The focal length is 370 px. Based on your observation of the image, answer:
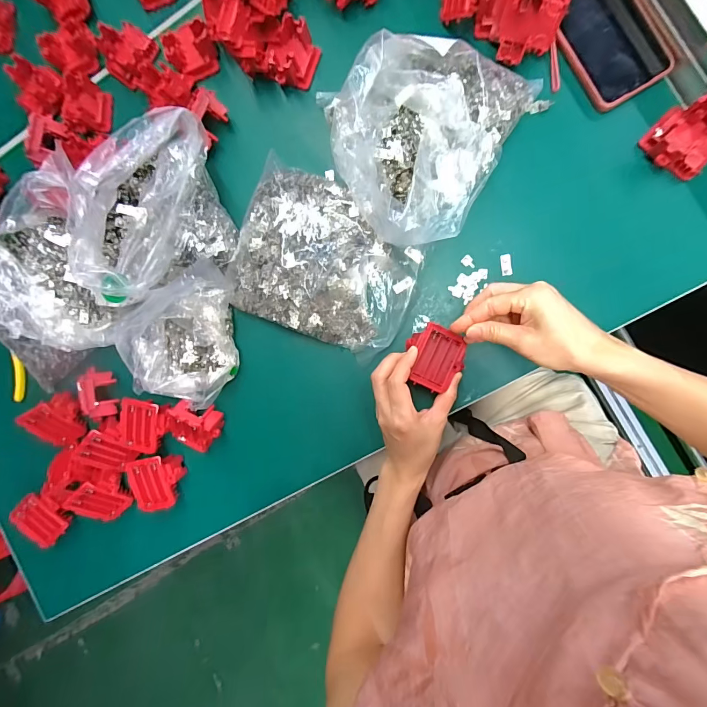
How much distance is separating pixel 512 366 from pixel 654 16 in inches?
15.03

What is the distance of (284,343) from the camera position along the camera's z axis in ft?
1.534

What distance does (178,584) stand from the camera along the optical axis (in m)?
1.343

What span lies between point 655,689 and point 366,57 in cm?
47.6

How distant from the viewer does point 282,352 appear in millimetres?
470

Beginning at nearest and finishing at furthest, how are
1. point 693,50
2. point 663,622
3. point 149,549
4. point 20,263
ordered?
point 663,622
point 693,50
point 20,263
point 149,549

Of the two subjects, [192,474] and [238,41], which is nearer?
[238,41]

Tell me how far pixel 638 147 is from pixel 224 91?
48.3cm

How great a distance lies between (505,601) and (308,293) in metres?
0.330

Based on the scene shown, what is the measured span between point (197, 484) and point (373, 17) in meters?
0.616

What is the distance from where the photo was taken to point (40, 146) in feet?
1.514

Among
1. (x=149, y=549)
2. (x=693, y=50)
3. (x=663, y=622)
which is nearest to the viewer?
(x=663, y=622)

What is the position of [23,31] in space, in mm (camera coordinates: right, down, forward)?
(-452, -441, 507)

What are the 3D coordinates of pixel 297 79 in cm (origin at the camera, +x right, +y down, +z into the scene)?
(-6.7, -32.5, 44.0)

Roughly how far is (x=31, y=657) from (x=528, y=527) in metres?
2.037

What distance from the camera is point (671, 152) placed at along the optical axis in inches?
14.33

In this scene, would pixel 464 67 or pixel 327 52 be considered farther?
pixel 327 52

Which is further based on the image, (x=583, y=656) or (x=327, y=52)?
(x=327, y=52)

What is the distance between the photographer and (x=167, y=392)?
0.443 meters

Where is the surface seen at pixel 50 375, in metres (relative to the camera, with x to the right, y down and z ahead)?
(-0.401, 0.029, 0.485)

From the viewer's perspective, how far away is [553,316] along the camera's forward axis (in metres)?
0.311

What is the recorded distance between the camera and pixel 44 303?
44.2 cm

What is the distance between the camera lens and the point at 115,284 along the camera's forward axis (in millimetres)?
357
